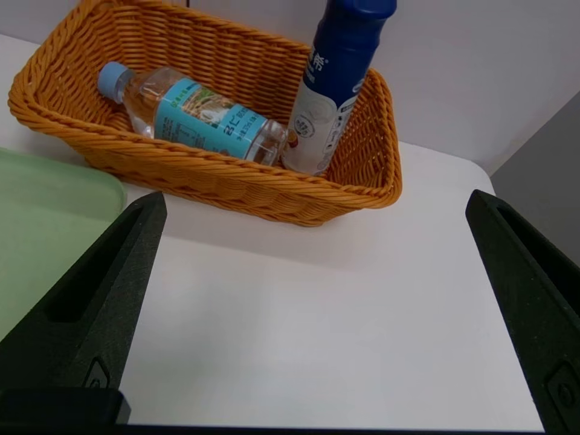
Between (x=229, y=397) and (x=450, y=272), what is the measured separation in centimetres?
24.5

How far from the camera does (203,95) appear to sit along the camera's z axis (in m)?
0.34

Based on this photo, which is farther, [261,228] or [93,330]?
[261,228]

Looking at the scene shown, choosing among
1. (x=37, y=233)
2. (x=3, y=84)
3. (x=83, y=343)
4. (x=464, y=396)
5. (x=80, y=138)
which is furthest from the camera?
(x=3, y=84)

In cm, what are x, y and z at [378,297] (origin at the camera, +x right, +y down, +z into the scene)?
(7.8, 7.1, 34.7)

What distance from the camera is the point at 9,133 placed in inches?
13.41

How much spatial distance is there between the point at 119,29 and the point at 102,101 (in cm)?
7.4

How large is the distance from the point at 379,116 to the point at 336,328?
20.0cm

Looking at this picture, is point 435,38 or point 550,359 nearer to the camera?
point 550,359

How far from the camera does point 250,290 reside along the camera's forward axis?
0.32 meters

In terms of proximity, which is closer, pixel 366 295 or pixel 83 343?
pixel 83 343

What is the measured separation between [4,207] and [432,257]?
37.9 centimetres

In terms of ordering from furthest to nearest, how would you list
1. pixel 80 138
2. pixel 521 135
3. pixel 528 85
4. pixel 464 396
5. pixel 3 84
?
pixel 521 135 > pixel 528 85 > pixel 3 84 > pixel 464 396 > pixel 80 138

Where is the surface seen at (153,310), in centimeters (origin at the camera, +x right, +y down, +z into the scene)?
(-10.0, 6.8, 28.4)

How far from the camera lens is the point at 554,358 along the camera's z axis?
79 mm

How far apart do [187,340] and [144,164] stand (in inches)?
5.38

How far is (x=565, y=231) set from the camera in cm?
71.9

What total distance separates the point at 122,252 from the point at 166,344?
0.21 m

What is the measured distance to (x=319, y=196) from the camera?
28.6 centimetres

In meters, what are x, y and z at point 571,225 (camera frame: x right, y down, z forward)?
(0.502, 0.015, 0.707)

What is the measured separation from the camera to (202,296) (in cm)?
30.2

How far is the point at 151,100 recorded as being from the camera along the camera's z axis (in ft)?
1.07

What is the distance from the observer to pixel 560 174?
0.68 meters
